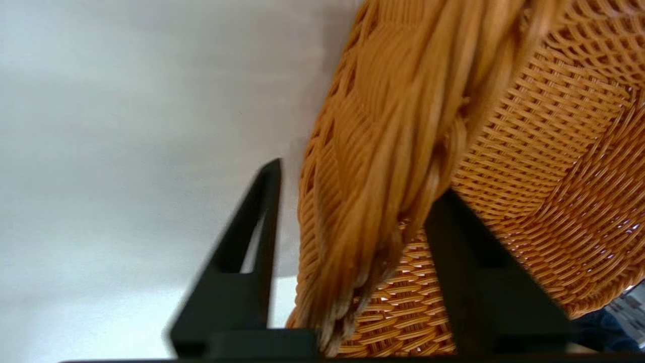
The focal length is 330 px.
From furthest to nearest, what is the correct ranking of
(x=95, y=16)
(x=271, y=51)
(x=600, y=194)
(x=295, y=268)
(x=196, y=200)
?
(x=600, y=194), (x=295, y=268), (x=196, y=200), (x=271, y=51), (x=95, y=16)

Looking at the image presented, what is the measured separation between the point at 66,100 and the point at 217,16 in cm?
5.6

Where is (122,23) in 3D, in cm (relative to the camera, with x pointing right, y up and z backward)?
(-6.3, 5.0, -9.9)

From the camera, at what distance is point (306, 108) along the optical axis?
0.468 feet

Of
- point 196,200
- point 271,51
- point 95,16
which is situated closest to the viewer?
point 95,16

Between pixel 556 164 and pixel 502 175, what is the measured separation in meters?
0.048

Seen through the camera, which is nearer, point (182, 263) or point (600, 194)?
point (182, 263)

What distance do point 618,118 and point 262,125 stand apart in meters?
0.257

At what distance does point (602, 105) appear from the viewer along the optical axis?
8.53 inches

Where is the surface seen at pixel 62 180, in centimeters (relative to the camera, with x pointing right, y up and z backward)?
(-9.8, 0.2, -11.9)

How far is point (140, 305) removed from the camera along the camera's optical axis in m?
0.174

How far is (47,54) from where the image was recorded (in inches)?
3.79

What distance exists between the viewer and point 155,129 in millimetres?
122

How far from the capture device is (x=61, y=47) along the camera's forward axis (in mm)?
96

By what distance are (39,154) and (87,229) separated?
0.125ft

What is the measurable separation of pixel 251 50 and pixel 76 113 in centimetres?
6.3

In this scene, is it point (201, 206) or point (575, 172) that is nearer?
point (201, 206)

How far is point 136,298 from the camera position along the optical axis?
170mm

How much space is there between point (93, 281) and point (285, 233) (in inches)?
3.72

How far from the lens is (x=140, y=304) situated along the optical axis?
0.568 feet

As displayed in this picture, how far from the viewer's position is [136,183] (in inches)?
5.17

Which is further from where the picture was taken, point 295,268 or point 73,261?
point 295,268

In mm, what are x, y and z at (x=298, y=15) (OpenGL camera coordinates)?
(-11, 62, -118)
